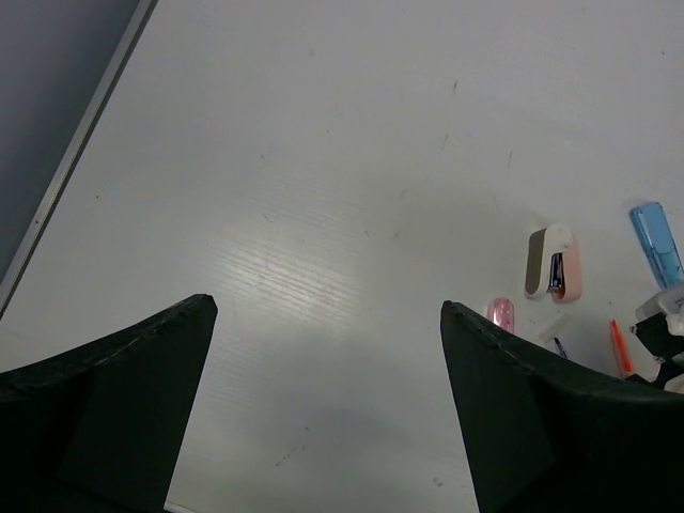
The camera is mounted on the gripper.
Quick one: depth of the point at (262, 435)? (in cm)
34.3 cm
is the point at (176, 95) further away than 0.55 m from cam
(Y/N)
N
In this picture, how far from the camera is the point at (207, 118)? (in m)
0.381 m
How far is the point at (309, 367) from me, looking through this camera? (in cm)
35.4 cm
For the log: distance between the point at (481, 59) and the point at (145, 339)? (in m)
0.421 m
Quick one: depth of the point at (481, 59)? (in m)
0.410 m
